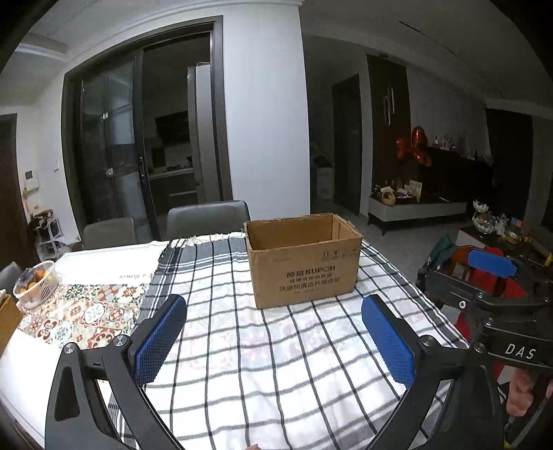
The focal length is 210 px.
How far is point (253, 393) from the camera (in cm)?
26.7
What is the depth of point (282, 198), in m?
1.62
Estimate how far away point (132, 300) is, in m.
0.47
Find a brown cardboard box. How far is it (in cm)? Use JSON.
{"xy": [306, 258], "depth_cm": 40.4}
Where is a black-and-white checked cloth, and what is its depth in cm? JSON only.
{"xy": [298, 375], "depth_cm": 29.4}
